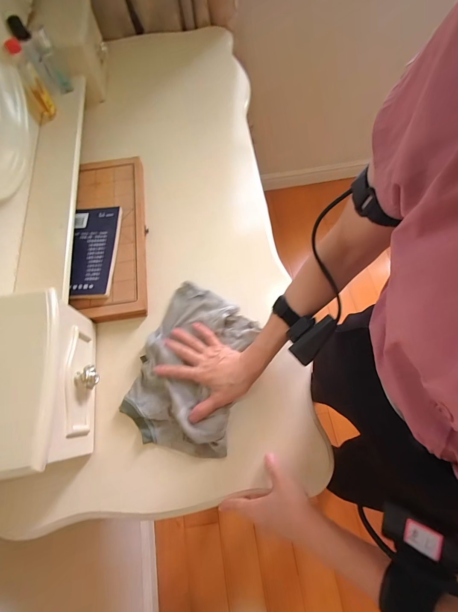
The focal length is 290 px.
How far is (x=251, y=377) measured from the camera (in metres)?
0.398

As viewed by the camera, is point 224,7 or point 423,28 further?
point 423,28

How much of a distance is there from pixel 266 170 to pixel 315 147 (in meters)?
0.266

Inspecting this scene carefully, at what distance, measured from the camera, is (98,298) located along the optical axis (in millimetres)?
483

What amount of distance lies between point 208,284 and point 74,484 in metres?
1.149

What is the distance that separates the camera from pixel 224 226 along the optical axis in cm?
137.2

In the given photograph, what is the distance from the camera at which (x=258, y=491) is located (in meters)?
0.402

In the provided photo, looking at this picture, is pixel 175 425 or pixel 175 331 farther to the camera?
pixel 175 331

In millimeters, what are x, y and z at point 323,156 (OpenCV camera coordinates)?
(510, -806, 1546)

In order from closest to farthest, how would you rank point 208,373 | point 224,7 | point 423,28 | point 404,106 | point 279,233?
point 404,106 < point 208,373 < point 224,7 < point 423,28 < point 279,233

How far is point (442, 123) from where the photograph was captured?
173mm

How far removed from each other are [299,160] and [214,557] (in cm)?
209.4

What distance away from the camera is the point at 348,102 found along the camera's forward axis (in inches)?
50.96

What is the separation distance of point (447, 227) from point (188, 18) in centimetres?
112.3

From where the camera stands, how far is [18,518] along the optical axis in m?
0.399

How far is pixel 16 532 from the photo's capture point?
394 millimetres

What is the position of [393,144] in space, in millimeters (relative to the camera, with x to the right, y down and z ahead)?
(128, -126, 222)

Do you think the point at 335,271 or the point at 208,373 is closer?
the point at 335,271

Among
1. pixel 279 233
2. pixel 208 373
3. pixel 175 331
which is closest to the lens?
pixel 208 373

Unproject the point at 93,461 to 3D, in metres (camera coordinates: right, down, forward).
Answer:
(-0.200, 0.228, 0.421)

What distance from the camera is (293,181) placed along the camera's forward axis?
1.658 m

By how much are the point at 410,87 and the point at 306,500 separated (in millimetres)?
390

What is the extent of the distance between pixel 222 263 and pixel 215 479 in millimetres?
1162
